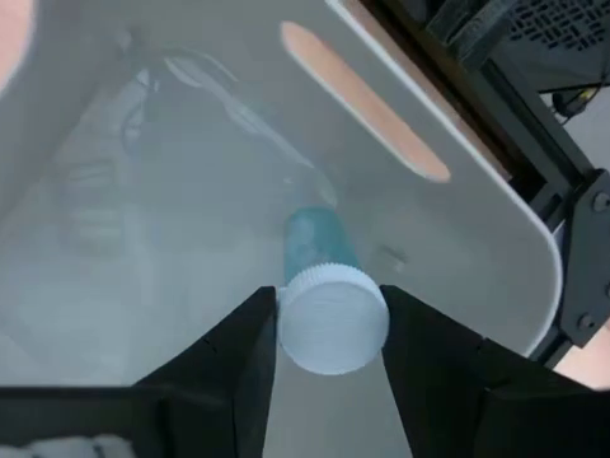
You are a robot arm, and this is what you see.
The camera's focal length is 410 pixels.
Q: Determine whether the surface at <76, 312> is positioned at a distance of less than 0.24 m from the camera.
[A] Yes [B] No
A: [A]
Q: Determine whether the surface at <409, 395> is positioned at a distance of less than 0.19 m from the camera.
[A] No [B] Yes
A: [B]
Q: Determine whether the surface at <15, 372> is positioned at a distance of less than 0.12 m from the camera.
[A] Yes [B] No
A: [B]
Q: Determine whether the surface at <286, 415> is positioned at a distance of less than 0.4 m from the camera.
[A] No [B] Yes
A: [B]
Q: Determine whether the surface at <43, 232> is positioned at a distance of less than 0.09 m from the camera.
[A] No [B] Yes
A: [A]
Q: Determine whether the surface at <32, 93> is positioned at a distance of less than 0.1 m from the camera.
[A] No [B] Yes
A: [A]
